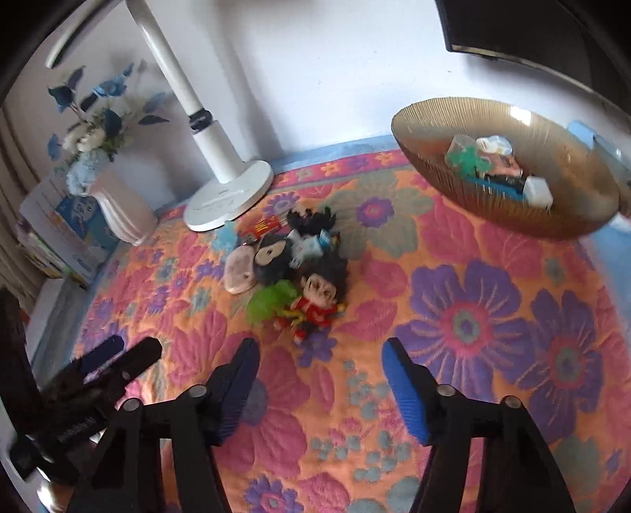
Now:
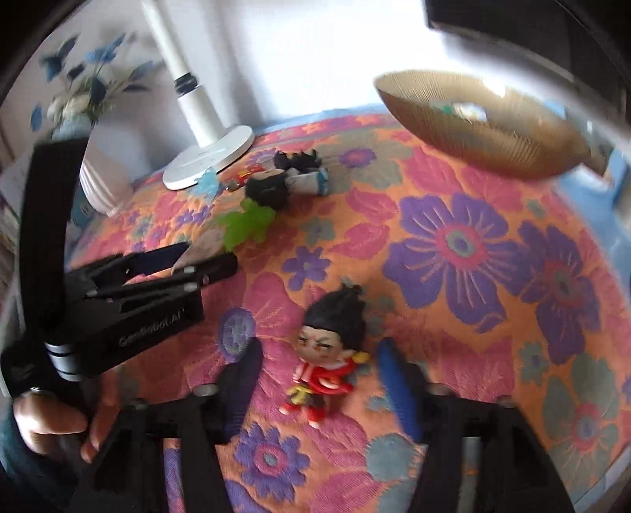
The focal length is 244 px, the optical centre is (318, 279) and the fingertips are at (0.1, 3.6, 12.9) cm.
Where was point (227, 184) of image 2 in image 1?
[245, 239]
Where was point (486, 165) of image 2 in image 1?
[506, 224]
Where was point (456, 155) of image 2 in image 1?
[474, 212]
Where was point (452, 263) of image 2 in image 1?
[453, 349]
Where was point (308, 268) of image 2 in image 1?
[316, 346]
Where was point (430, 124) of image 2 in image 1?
[448, 186]
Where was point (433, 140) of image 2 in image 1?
[451, 198]
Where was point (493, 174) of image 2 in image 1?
[514, 231]
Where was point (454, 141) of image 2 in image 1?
[473, 204]
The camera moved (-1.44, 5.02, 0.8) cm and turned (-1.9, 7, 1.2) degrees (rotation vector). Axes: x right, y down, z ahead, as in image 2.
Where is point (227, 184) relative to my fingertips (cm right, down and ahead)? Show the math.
In image 1: (245, 239)
Lens distortion: too large to triangulate
Estimated depth ~ 23.5 cm
Right of the camera ~ -9.8 cm
Down from the camera ~ -10.3 cm
From the fingertips = (right, down, depth) - fingertips = (-9.8, -10.3, 23.5) - (0.1, 3.6, 12.9) = (-9.9, -13.9, 10.6) cm
Between the fingers? no
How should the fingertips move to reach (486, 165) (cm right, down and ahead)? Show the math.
In image 1: (506, 224)
Lens distortion: too large to triangulate
Estimated depth ~ 16.4 cm
Right of the camera ~ 15.3 cm
Down from the camera ~ -10.4 cm
From the fingertips = (right, down, depth) - fingertips = (15.3, -10.4, 16.4) - (0.1, 3.6, 12.9) = (15.2, -14.0, 3.5) cm
Between the fingers? no
